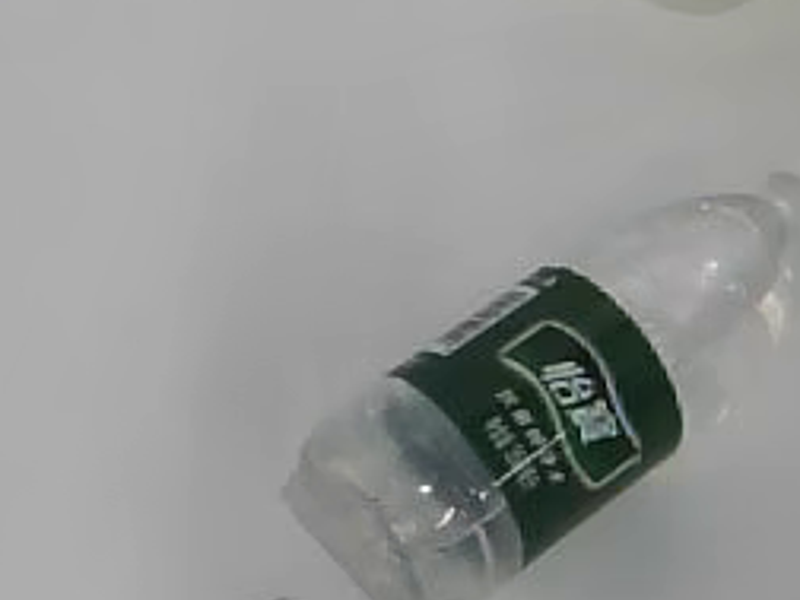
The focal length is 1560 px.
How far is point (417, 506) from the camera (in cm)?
35.9
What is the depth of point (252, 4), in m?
0.550
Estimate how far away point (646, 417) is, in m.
0.381
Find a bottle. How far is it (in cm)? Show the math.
Location: (569, 388)
Opposite edges: (529, 277), (663, 455)
Apparent span = √((663 - 529)² + (455 - 277)²) = 223 px
Actual span ≈ 5.6 cm
Distance = focal length × actual span / apparent span = 1560 × 5.6 / 223 = 39.2 cm
